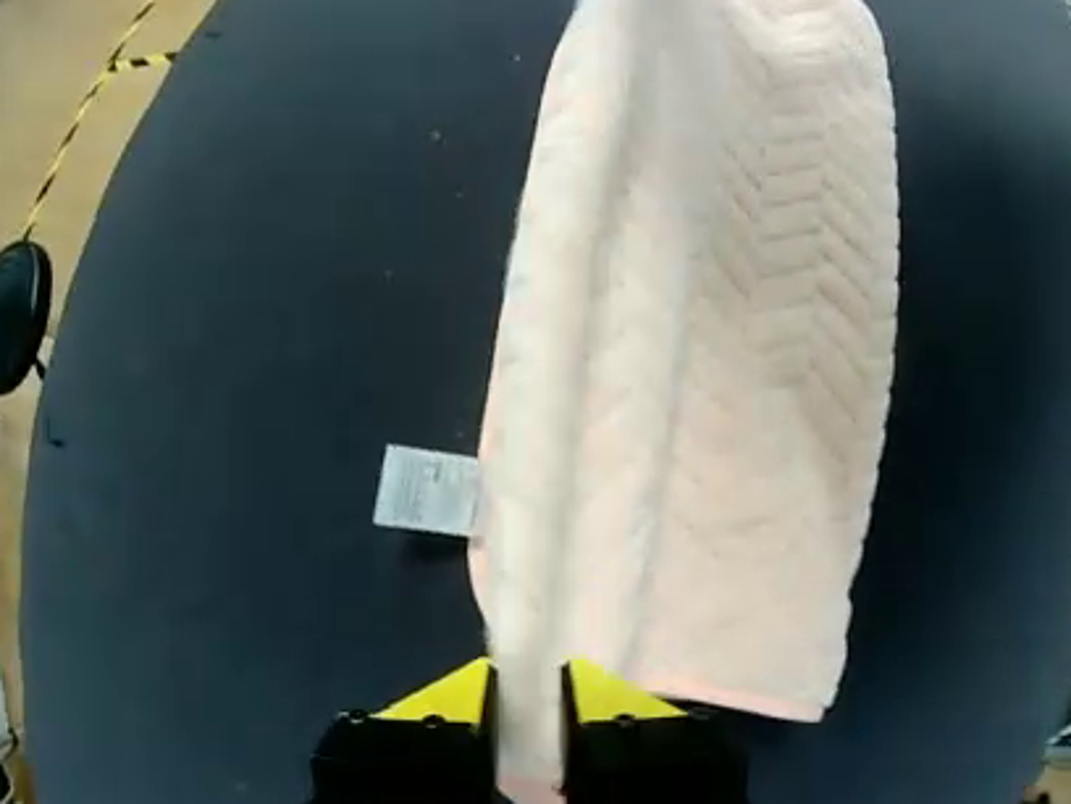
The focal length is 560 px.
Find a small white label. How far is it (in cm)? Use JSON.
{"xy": [431, 487], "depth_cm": 22.2}
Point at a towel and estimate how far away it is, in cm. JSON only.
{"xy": [683, 426], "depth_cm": 16.2}
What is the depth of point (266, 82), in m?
0.231
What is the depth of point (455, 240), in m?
0.223
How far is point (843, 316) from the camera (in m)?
0.168
